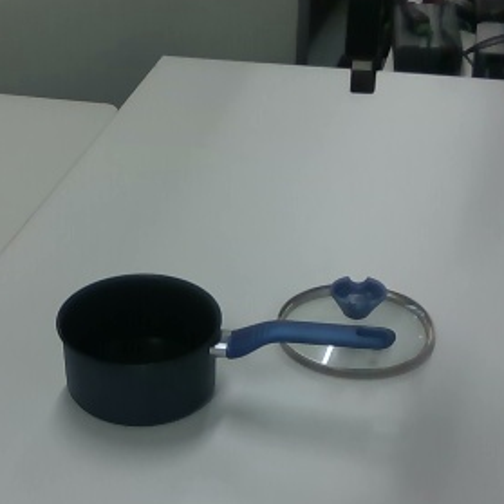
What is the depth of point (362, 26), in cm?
92.6
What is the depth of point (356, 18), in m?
0.925
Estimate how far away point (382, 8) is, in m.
0.956
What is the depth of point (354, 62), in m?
0.965
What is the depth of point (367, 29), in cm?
92.6
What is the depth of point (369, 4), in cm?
91.8
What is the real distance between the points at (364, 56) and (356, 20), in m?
0.032
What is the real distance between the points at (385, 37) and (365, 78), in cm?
10.0
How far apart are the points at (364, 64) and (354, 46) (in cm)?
2.5
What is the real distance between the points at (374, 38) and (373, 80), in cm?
5.5
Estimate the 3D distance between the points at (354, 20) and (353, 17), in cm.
0.3
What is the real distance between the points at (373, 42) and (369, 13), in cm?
2.5
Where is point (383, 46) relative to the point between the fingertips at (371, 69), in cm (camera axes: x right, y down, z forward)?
1.9, -2.9, 2.7
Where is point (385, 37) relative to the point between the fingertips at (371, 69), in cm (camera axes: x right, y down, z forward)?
1.9, -3.6, 2.1
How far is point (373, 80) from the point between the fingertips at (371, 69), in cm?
5.2
